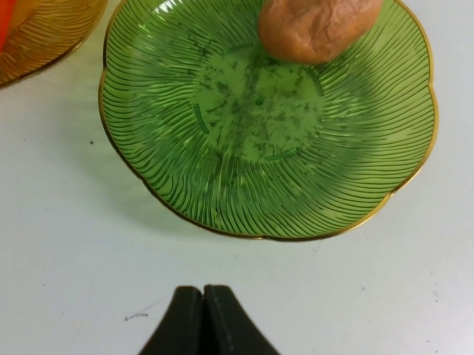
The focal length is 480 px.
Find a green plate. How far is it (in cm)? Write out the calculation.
Pixel: (208, 173)
Opposite edges: (101, 120), (438, 120)
Apparent size = 438 - 101 = 337 px
Physical size ≈ 24.4 cm
Depth = focal length * physical size / apparent size = 480 * 24.4 / 337 = 34.8 cm
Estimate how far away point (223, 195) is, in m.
0.364
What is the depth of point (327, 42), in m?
0.357
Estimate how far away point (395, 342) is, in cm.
34.2
